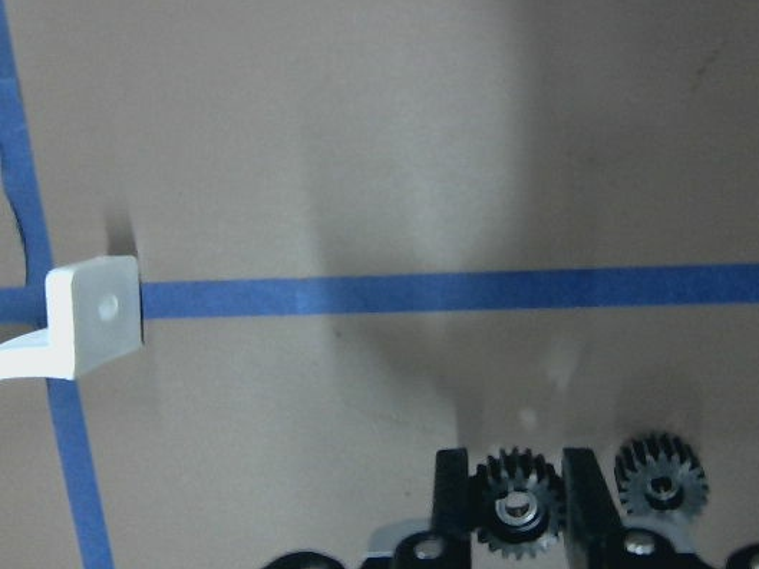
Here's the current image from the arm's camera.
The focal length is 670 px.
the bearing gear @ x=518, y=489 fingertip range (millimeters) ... 9
